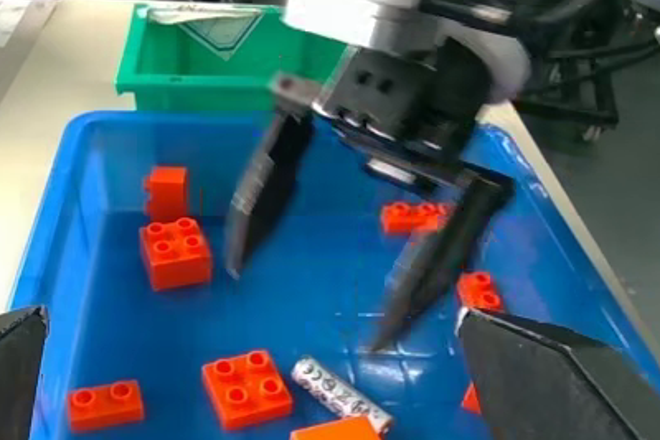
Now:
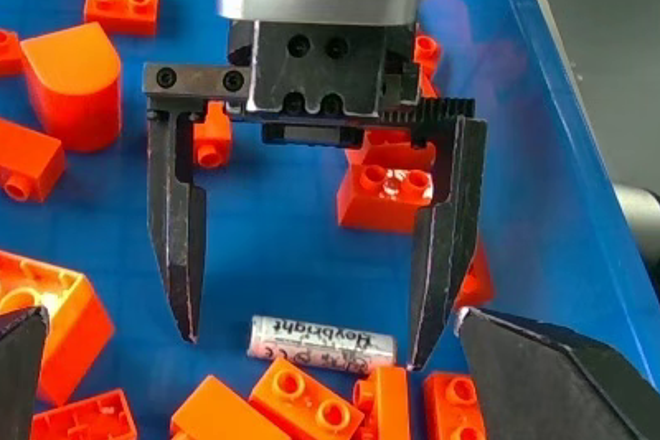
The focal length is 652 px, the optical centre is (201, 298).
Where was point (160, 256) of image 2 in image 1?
out of view
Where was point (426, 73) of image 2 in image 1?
hidden
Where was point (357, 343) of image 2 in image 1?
out of view
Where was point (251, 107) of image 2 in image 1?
moved
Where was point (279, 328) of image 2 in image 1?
out of view
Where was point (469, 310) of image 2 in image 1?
on the gripper
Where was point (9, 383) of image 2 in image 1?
on the gripper
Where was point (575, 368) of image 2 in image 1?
on the gripper
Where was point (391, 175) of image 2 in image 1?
out of view
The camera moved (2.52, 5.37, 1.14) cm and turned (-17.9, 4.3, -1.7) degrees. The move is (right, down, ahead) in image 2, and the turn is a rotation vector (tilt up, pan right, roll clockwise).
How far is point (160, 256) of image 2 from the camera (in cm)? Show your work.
Same point in image 1: out of view, so can't triangulate
Depth by eye ≈ 19.1 cm
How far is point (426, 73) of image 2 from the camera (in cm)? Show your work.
Same point in image 1: hidden, so can't triangulate
Depth by eye ≈ 24.9 cm
